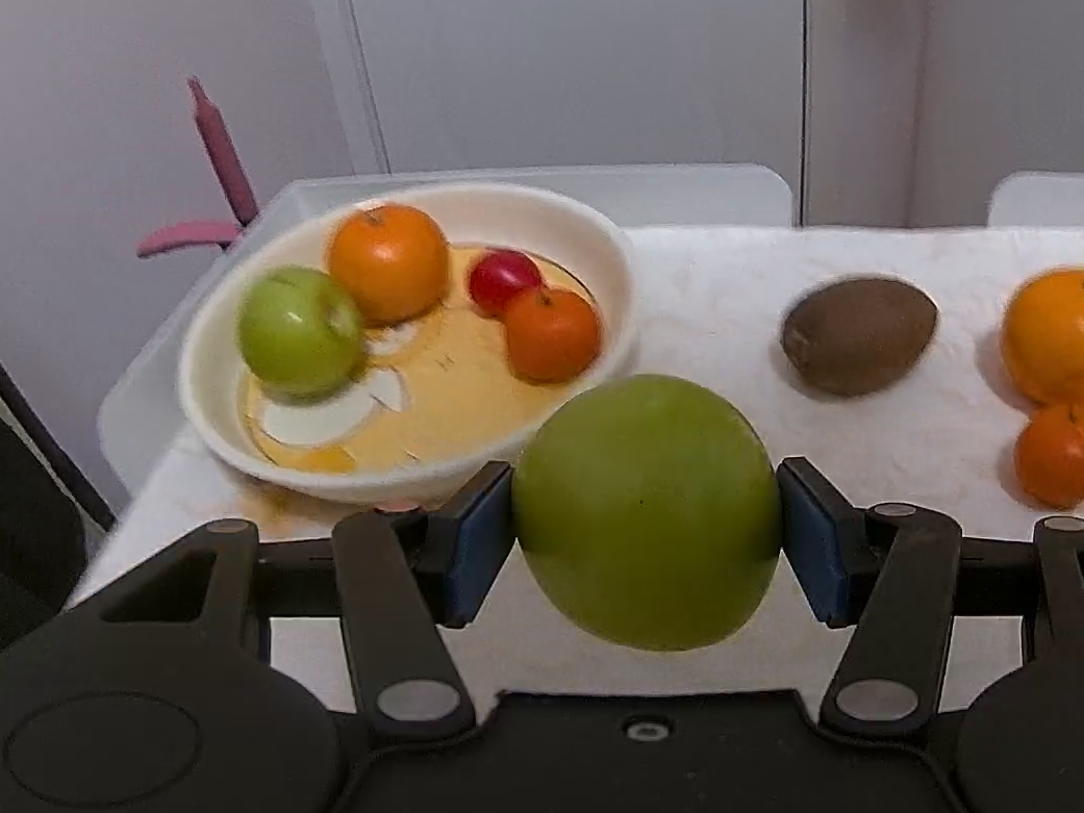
> narrower than 2.2 cm, the large green apple at (x=645, y=492)?
(A) No (B) Yes
(A)
> What is the distance between the white bowl at (x=563, y=230) and the small red fruit at (x=500, y=277), measured point to point?
(A) 3.0 cm (B) 4.8 cm
(B)
> Tell me the distance from the viewpoint to the white bowl.
(A) 72.0 cm (B) 18.9 cm (C) 36.9 cm (D) 140.7 cm
(C)
> Which is at a greater distance from the camera, the large green apple at (x=645, y=492) or the small red fruit at (x=500, y=277)?
(A) the large green apple (B) the small red fruit
(B)
